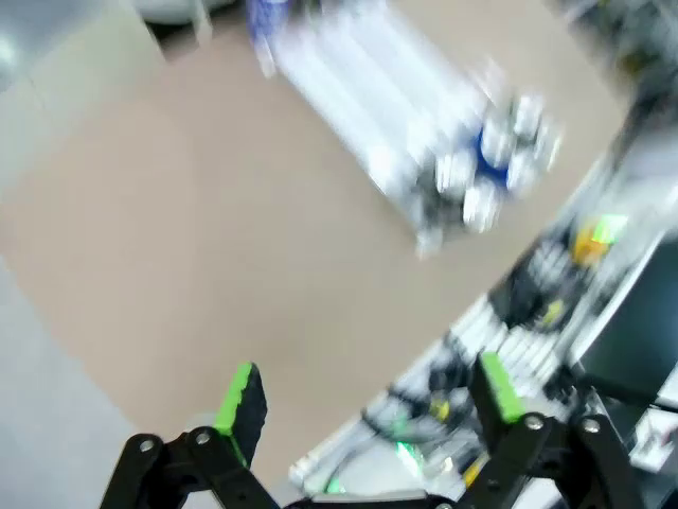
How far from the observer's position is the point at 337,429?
0.516 metres

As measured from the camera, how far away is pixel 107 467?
121.0 centimetres

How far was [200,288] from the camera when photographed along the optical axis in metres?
0.475

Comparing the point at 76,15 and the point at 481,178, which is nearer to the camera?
the point at 481,178

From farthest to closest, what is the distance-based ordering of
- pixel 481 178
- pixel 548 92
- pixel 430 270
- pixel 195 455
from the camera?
pixel 548 92 → pixel 430 270 → pixel 481 178 → pixel 195 455

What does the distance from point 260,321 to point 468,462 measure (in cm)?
55.4

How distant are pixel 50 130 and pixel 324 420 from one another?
4.921ft

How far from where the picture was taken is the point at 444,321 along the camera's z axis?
0.545m

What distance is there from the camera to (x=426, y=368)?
700 mm

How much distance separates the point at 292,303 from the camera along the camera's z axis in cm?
50.0

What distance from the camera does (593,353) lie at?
702 millimetres

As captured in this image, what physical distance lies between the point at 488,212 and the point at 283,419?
382 mm

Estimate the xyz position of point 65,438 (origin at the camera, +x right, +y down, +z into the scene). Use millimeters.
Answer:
(-1127, 740, 1174)

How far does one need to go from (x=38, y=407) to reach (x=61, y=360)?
0.904 ft

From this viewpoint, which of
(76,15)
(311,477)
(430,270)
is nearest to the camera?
(430,270)

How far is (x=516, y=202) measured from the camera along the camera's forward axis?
57.3 cm

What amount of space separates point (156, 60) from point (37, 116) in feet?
4.032

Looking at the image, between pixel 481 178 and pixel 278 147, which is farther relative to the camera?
pixel 278 147

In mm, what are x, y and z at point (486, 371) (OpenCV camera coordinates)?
(50, 38, 118)

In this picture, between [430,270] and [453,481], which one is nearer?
[430,270]

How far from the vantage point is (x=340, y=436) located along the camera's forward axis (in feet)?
2.173

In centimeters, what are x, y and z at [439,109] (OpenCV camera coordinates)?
(15.2, -22.5, 53.8)

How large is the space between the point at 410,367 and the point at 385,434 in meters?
0.215
